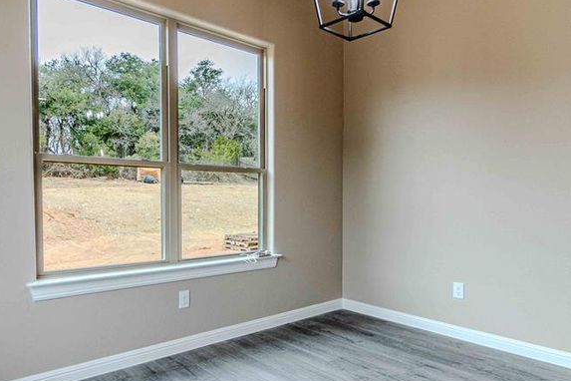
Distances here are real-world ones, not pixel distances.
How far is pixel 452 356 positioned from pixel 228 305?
67.8 inches

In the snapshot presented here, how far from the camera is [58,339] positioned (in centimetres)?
241

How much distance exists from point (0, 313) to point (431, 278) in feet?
10.4

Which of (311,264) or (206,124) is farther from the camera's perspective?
(311,264)

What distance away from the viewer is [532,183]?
306cm

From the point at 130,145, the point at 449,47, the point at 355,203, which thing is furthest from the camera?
the point at 355,203

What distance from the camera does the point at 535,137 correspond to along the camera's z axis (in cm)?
306

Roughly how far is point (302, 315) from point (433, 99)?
7.34 feet

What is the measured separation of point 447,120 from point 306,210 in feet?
4.67

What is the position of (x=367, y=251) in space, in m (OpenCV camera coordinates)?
(0.79, 0.61, 4.06)

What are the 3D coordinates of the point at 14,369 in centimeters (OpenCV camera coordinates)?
(-156, 103, 225)

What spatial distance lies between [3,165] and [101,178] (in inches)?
22.3

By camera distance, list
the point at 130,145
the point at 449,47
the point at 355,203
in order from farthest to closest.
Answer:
the point at 355,203 → the point at 449,47 → the point at 130,145

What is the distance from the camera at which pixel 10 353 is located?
224 centimetres

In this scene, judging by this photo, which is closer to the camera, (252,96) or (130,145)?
(130,145)

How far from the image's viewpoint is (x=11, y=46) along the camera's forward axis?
230 centimetres

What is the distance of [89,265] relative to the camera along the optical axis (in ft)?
8.56

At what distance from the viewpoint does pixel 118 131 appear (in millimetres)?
2769

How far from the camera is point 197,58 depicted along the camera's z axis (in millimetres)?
3258

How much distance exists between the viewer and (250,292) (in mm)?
3459

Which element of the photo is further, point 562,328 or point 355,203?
point 355,203

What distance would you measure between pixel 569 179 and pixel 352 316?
2.10m

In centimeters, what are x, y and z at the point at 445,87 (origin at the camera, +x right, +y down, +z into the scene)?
(131, -84, 354)
